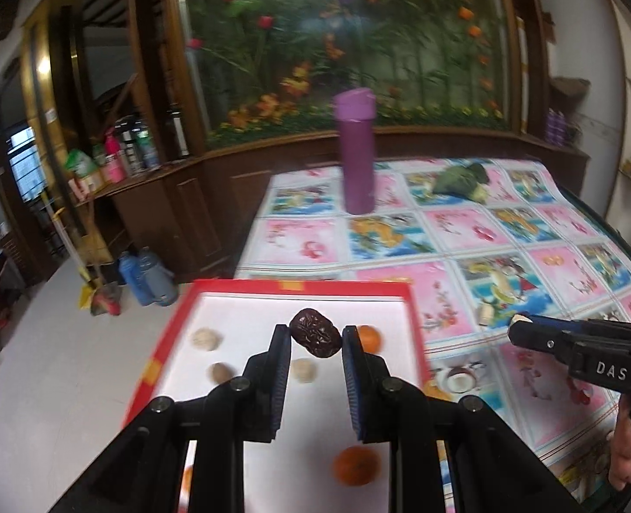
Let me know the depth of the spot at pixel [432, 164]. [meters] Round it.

0.58 m

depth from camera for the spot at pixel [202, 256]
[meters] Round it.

1.53 m

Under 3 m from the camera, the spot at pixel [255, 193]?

Yes

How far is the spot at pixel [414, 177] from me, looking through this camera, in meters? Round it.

0.56 m

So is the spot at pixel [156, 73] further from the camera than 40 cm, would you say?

Yes

